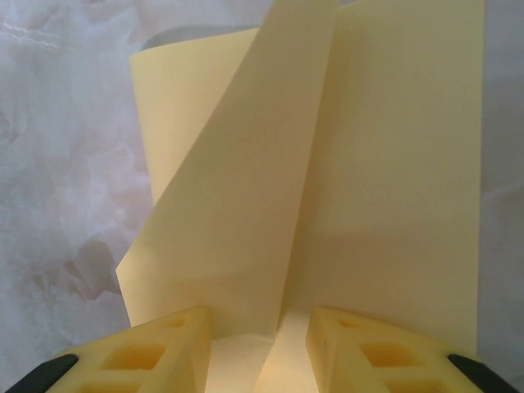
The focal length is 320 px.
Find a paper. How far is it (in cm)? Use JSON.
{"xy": [382, 237], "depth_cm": 8.0}
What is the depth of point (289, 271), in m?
0.09
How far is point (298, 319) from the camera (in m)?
0.10
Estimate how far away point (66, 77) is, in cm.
12.4
